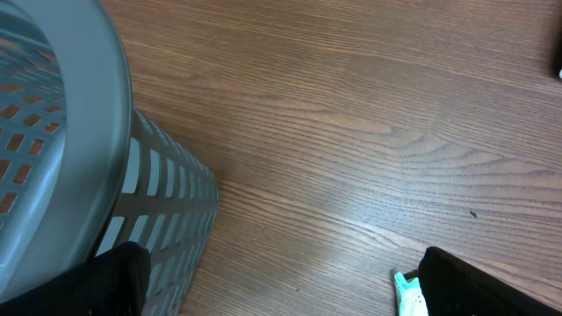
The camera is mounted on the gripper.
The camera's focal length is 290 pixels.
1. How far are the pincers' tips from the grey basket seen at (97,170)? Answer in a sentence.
Right now, the grey basket seen at (97,170) is 0.062m from the gripper tips.
